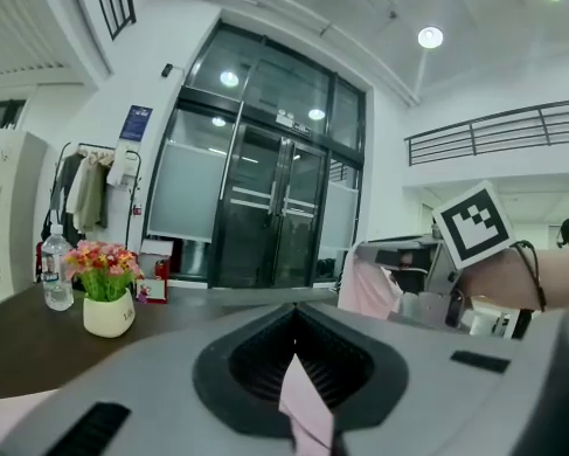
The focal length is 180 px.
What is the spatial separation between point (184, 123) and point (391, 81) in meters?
4.373

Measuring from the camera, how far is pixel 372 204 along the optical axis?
10.213 ft

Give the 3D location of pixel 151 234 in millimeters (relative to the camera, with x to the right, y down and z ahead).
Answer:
(-1726, 106, 2004)

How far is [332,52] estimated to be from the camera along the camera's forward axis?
8.171ft

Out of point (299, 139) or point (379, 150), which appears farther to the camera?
point (379, 150)

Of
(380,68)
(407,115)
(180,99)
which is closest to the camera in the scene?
(180,99)

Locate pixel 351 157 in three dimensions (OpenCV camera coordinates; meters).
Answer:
(1.291, -1.365, 3.132)

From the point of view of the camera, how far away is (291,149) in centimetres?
265.6

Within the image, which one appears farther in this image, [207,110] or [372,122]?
[372,122]

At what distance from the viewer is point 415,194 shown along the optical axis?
382.1cm

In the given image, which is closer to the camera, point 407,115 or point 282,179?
point 282,179

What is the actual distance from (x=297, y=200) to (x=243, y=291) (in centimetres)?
160.0

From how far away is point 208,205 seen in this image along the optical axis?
7.498 ft

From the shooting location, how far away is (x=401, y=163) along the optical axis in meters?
3.477

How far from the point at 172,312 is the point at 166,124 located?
2.456 meters

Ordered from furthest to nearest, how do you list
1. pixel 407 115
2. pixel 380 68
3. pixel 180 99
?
1. pixel 407 115
2. pixel 380 68
3. pixel 180 99

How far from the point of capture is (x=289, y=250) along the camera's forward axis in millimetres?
2800

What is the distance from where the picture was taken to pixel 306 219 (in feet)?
9.460

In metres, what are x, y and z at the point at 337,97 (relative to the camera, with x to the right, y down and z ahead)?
(1.098, -2.735, 3.071)

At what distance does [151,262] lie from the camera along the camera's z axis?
5.241 feet

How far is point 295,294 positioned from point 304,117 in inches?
118.28

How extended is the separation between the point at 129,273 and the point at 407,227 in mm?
4712

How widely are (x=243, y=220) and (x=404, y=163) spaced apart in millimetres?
3873
